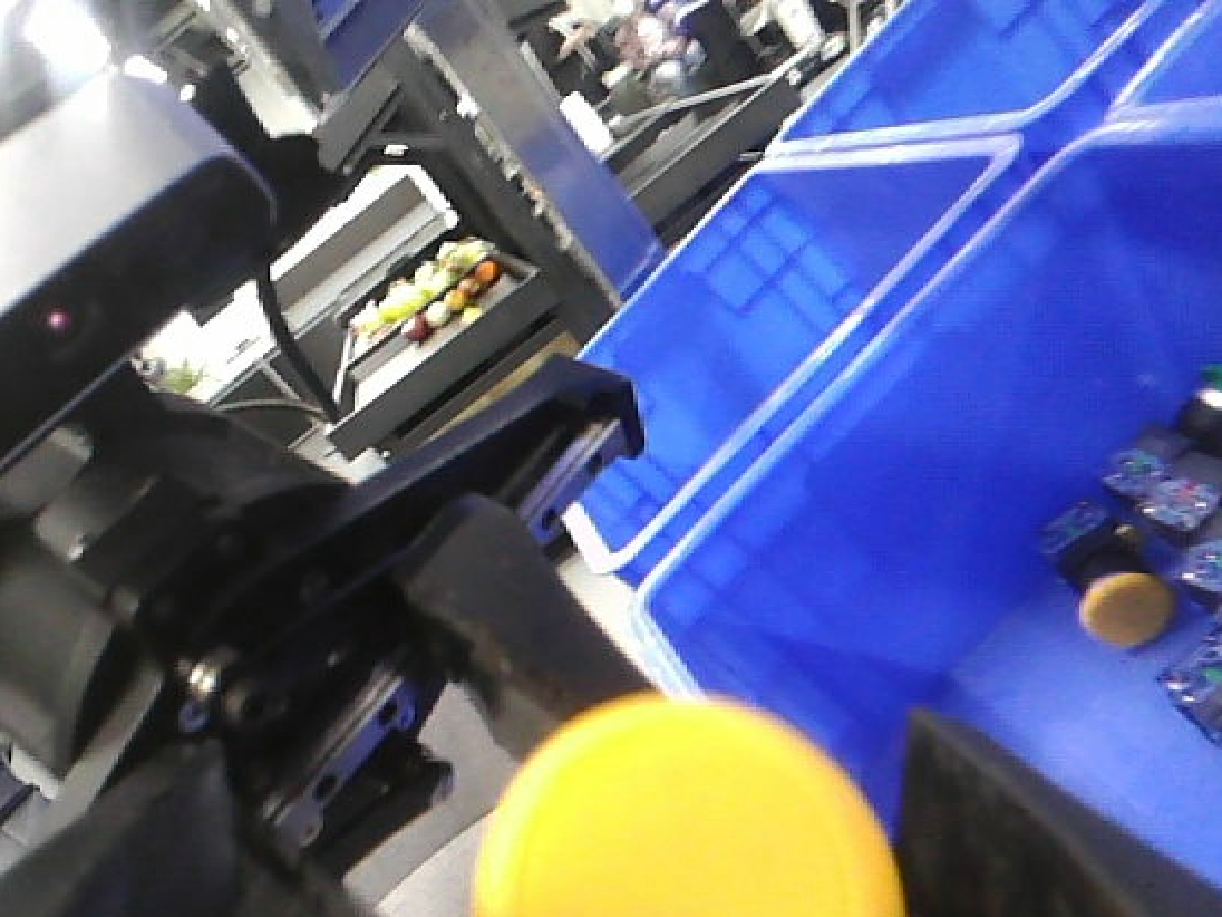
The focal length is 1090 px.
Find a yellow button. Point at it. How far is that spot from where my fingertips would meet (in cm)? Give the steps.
Where the fingertips would meet: pixel (563, 808), depth: about 11.7 cm
Yellow button: pixel (690, 904), depth: about 9.8 cm
Forward = object depth - fingertip depth = 9.8 - 11.7 = -1.9 cm
Right of the fingertips: about 1.1 cm
Down from the fingertips: about 0.3 cm
Total distance = sqrt(forward^2 + right^2 + down^2) = sqrt((-1.9)^2 + 1.1^2 + 0.3^2) = 2.2 cm
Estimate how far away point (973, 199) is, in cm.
53.5
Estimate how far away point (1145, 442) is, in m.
0.548
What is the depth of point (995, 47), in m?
0.927
